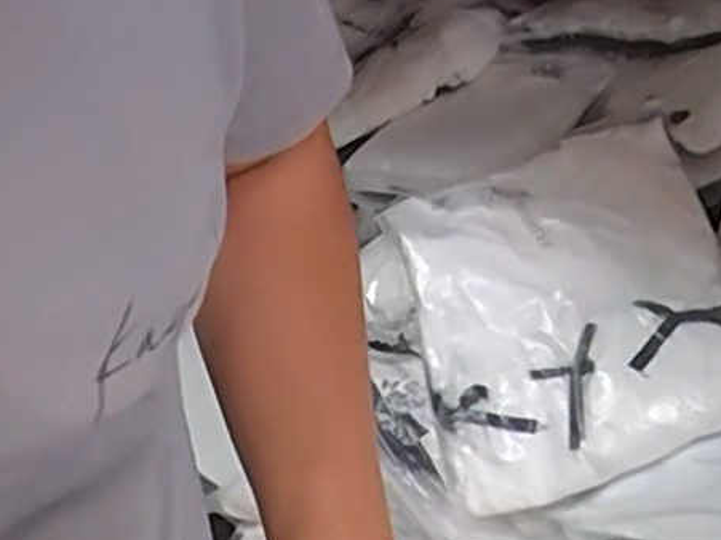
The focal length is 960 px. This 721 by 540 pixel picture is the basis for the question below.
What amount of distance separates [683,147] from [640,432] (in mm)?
244

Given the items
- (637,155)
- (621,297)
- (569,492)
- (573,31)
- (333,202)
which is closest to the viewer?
(333,202)

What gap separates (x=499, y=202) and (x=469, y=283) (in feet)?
0.30

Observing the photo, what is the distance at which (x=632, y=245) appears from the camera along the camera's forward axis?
702 millimetres

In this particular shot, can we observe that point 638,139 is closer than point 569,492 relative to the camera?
No

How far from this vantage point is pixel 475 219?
28.79 inches

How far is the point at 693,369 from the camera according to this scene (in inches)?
24.23

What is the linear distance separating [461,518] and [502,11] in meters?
0.44

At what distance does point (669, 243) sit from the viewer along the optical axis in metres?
0.71

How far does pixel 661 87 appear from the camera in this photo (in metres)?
0.79

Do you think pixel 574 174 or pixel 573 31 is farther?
pixel 573 31

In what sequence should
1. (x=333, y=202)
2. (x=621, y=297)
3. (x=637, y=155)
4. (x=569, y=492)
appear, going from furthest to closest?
(x=637, y=155)
(x=621, y=297)
(x=569, y=492)
(x=333, y=202)

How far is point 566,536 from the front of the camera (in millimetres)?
608

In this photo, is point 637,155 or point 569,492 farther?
point 637,155

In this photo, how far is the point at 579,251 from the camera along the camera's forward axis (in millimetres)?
690

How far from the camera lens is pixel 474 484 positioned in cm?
62.5

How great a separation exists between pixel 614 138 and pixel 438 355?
0.22 metres

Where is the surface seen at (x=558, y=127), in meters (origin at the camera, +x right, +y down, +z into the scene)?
(0.154, -0.111, 0.748)

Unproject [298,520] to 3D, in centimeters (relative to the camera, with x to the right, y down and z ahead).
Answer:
(-2.3, 9.0, 34.6)

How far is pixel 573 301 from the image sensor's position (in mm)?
660

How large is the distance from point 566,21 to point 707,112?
166 mm

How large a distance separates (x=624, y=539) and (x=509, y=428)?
0.331 feet

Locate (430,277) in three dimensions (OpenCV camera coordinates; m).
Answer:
(0.050, 0.005, 0.688)
